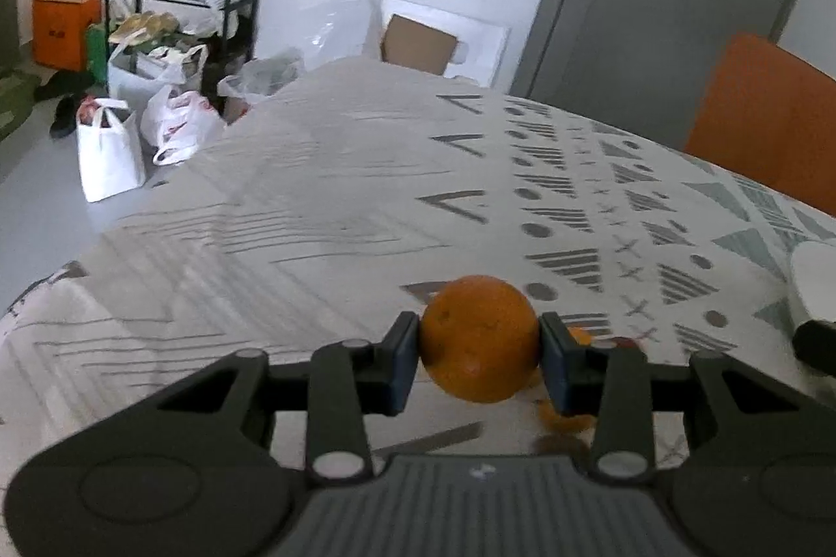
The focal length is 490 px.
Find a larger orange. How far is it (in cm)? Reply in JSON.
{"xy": [480, 333], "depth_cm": 13.2}
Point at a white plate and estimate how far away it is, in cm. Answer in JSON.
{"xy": [831, 284], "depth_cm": 33.3}
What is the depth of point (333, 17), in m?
1.429
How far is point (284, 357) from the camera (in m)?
0.182
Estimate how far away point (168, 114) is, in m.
1.189
